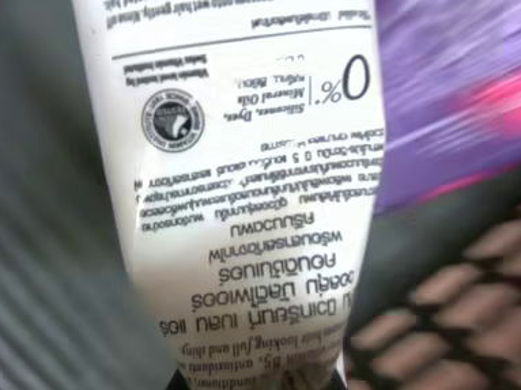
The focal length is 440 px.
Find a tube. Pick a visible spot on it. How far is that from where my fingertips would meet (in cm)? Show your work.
Where the fingertips would meet: pixel (240, 369), depth ≈ 9.5 cm
Tube: pixel (242, 171), depth ≈ 7.0 cm
Forward = object depth - fingertip depth = 7.0 - 9.5 = -2.5 cm
Right of the fingertips ≈ 0.1 cm
Down from the fingertips ≈ -4.0 cm
Total distance = √(forward² + right² + down²) = √((-2.5)² + 0.1² + (-4.0)²) = 4.7 cm
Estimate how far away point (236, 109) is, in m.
0.07
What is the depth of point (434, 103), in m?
0.17
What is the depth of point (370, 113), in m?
0.07
